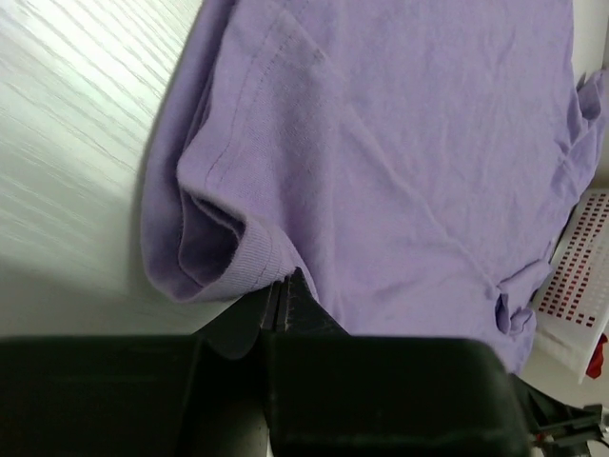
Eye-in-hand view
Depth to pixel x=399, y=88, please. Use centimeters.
19
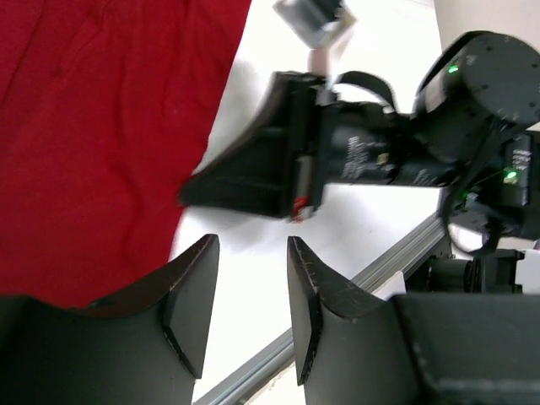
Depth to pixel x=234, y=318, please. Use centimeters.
29
